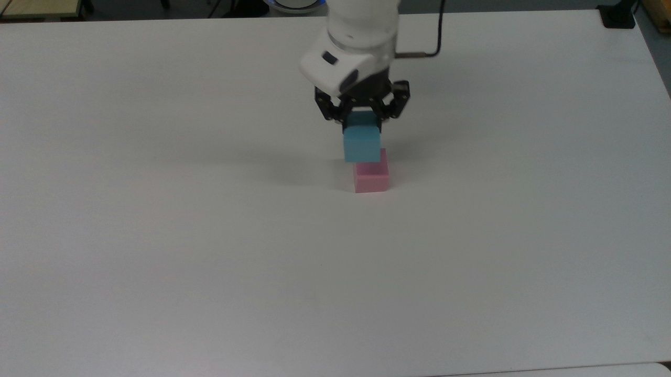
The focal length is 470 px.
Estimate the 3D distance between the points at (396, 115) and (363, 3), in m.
0.249
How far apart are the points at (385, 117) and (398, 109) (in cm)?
2.6
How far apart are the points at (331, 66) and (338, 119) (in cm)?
17.2
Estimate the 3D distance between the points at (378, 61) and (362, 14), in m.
0.078
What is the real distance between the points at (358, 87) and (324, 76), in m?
0.078
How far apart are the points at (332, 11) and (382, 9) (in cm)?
6.0
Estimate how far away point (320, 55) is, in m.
0.566
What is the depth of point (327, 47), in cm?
56.5
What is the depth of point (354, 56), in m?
0.554
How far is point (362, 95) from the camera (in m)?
0.634
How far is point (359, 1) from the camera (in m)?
0.488
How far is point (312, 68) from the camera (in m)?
0.564
